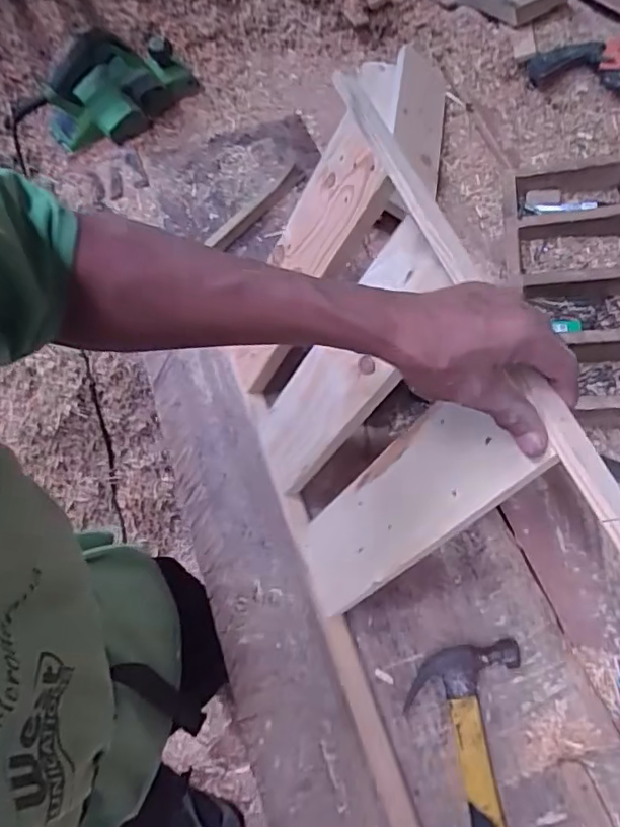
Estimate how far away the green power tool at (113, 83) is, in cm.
92.5
